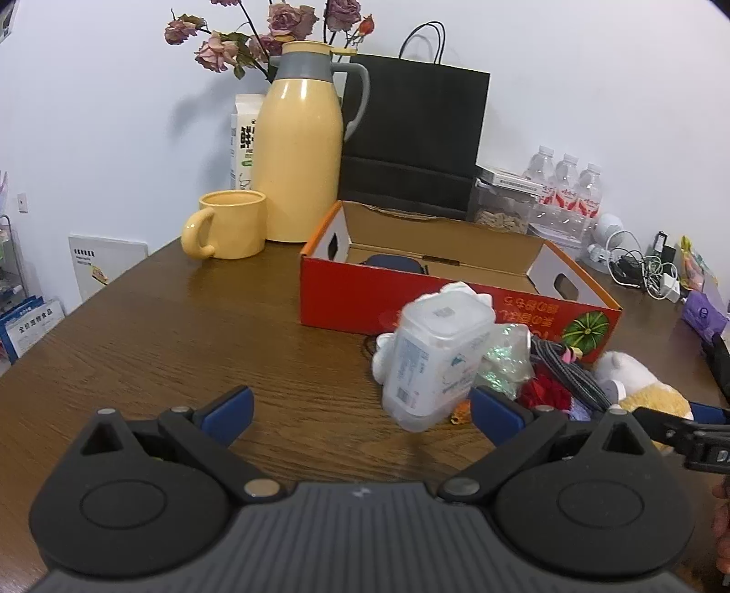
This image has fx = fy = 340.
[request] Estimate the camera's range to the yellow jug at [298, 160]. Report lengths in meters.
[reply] 0.445 meters
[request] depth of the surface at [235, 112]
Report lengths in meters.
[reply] 0.494 meters
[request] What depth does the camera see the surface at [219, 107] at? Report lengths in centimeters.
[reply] 64.5 centimeters
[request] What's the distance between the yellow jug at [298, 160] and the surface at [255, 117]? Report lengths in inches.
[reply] 6.0 inches
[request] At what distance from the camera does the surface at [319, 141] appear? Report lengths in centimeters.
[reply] 44.4 centimeters
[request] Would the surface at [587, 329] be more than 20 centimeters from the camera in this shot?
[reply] yes
